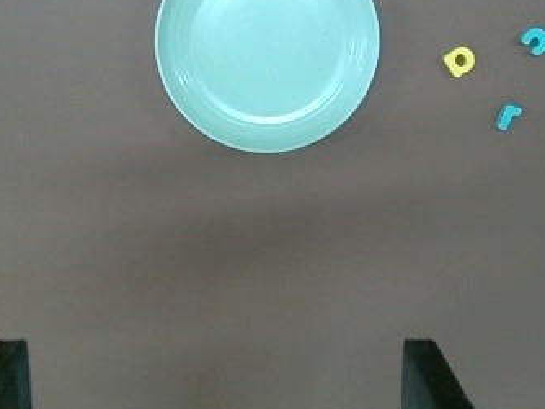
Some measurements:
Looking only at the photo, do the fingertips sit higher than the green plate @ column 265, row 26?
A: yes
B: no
B
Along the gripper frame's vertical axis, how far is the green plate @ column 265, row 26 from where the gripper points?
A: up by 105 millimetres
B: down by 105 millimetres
A
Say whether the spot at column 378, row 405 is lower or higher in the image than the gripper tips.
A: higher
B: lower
B
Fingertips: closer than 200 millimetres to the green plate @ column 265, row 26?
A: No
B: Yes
A
